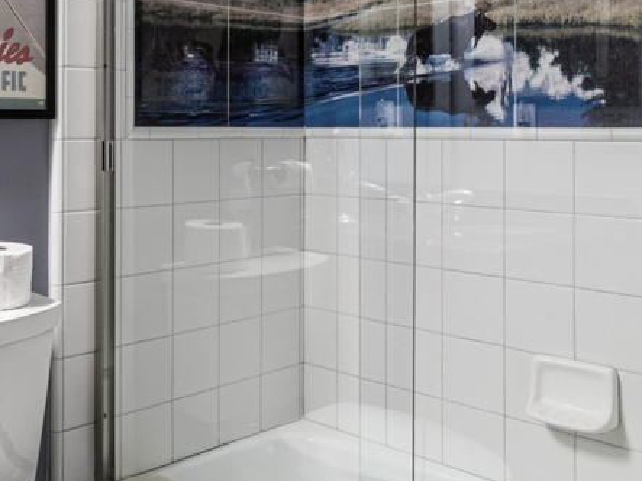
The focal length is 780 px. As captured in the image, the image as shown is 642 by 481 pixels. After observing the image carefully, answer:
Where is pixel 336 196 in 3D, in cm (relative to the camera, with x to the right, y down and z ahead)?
(3, -10, 170)

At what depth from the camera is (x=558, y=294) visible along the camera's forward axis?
184cm

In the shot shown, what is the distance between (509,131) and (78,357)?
110 centimetres

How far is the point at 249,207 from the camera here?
1743 mm

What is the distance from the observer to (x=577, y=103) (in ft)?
5.82

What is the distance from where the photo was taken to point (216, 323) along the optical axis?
5.79 feet

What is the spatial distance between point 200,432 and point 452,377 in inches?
24.3

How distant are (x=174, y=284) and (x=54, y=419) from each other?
1.30ft

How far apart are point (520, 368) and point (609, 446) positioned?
0.23 m

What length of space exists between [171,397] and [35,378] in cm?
39

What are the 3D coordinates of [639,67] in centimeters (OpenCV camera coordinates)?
(64, -36, 169)

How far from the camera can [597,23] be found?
68.2 inches

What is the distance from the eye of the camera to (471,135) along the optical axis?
6.13 ft

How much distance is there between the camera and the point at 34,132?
5.25 feet

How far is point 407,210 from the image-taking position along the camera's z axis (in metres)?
1.62

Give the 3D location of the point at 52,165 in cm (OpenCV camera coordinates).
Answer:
(-59, -16, 164)

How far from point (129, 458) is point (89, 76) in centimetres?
87

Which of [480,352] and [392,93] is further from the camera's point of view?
[480,352]

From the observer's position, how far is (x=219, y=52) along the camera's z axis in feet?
5.47
